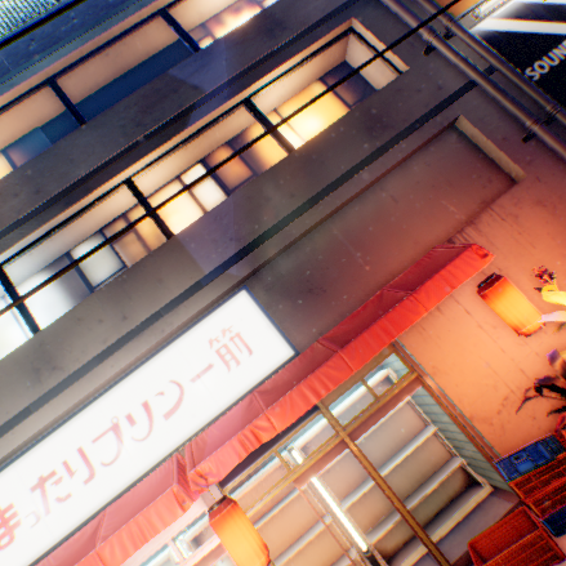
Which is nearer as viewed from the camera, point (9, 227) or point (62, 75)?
point (9, 227)

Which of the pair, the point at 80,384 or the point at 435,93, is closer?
the point at 80,384

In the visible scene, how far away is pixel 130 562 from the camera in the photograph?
19.5ft

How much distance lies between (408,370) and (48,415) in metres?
6.00

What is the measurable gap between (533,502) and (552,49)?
311 inches

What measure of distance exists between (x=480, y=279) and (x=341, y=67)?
574cm

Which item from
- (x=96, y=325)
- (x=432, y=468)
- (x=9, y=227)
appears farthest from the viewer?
(x=432, y=468)

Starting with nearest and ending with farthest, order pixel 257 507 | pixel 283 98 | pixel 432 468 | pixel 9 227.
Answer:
pixel 257 507 → pixel 9 227 → pixel 432 468 → pixel 283 98

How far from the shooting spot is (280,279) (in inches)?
286

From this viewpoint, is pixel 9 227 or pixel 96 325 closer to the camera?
pixel 96 325

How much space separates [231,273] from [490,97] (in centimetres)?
572

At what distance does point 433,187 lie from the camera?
7.79m

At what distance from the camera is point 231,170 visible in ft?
28.6

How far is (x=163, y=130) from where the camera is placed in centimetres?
778

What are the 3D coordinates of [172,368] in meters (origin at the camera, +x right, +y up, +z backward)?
(-1.86, -1.42, -6.77)

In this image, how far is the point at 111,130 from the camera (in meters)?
7.78

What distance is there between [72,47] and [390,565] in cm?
1159

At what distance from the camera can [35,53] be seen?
8.32 metres

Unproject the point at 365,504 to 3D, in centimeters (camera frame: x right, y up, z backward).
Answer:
(151, -413, -773)

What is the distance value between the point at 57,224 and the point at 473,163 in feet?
25.7

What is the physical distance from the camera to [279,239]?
7.18 metres

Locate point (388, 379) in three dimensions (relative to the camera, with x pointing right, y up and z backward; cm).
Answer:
(208, -193, -833)

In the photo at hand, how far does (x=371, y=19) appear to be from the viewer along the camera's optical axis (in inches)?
335
